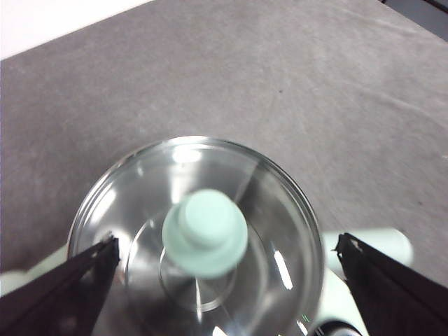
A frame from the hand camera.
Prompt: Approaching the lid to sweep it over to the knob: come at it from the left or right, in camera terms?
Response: Right

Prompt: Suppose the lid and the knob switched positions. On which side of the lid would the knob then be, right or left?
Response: Right

